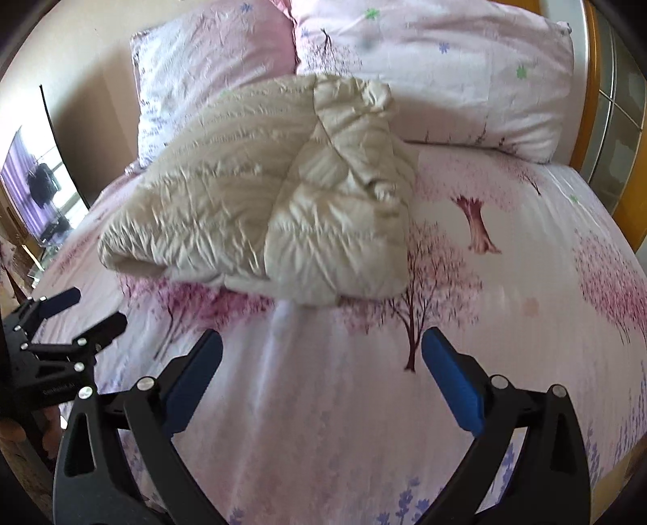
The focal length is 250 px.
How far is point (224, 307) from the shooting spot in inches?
7.43

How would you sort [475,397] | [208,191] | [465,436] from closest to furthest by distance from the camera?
1. [475,397]
2. [465,436]
3. [208,191]

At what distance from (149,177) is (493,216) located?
1.093ft

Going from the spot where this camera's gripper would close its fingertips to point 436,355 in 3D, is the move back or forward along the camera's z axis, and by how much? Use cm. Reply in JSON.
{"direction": "back", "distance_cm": 3.6}

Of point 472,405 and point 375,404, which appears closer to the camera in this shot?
point 472,405

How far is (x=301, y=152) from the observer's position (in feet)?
0.56

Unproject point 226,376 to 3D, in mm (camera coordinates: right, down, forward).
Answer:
(-63, 75, 147)

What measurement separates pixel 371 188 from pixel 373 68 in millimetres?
321

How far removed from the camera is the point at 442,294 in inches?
6.59

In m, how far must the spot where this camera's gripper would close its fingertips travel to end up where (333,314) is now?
0.04

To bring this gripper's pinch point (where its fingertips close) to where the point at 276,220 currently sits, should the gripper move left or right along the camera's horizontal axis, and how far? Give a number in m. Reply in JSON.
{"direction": "left", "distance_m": 0.026}

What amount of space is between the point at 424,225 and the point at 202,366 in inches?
8.34

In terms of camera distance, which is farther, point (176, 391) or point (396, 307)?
point (396, 307)

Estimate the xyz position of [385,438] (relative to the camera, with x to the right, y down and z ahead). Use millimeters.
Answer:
(36, 95, 109)

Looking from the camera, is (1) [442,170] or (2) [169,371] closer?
(2) [169,371]

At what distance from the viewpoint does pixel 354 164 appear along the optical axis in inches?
6.48

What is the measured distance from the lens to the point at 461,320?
15.1cm

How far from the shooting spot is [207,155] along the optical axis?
15.7 centimetres

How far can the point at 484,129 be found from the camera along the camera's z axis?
0.30m

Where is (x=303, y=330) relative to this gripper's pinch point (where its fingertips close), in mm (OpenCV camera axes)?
(-12, 7, 36)

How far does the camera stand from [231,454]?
109 mm

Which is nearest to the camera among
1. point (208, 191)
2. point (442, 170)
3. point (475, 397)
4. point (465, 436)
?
point (475, 397)

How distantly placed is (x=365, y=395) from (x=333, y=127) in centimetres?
19.8

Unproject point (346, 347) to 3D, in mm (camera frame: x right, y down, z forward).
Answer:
(17, 52, 152)

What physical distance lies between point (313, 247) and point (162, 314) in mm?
163

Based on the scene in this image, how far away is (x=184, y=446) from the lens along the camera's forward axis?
0.11 m

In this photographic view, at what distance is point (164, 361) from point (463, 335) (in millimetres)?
223
